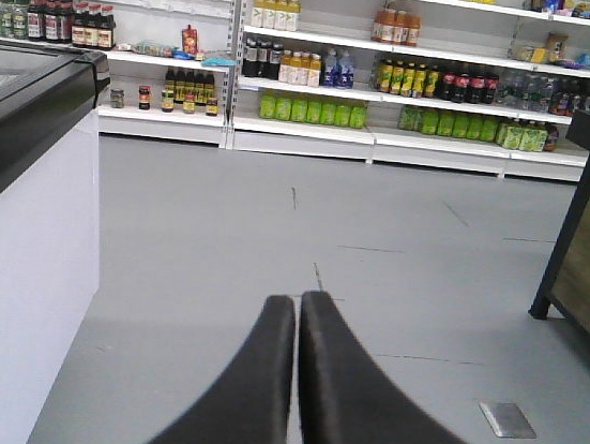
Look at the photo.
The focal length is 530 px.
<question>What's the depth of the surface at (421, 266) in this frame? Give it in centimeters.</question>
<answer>218.5 centimeters.</answer>
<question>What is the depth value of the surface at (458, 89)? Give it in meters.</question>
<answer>3.345 meters.</answer>
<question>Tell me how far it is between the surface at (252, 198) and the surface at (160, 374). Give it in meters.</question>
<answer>1.269 meters.</answer>
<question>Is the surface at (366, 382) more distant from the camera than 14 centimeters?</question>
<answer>No.</answer>
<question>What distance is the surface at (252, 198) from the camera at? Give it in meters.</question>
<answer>2.580 meters.</answer>
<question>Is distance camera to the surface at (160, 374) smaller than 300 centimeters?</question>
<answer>Yes.</answer>
